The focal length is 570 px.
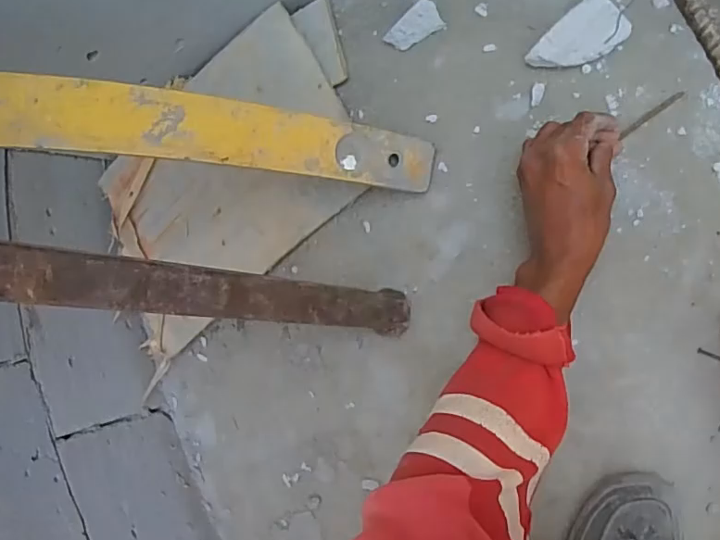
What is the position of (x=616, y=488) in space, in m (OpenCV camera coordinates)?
(0.212, 0.189, 0.426)

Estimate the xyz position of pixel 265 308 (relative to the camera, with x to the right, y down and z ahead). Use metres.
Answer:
(-0.076, 0.028, 0.445)

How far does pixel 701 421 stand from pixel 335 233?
41.1 centimetres

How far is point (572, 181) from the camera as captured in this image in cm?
40.4

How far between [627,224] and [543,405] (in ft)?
0.65

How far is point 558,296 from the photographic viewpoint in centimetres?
40.0

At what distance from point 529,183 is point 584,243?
64mm

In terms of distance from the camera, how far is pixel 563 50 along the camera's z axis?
466 millimetres

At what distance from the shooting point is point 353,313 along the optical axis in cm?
51.6

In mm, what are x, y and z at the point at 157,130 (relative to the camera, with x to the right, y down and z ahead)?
(-159, -103, 401)

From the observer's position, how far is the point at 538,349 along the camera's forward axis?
14.39 inches

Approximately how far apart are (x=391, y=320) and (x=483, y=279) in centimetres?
9.5

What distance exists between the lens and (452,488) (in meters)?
0.31

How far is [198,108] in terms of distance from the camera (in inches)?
16.37

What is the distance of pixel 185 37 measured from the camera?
1.994ft

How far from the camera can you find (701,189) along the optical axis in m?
0.43

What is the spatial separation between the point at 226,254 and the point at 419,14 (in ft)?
1.09
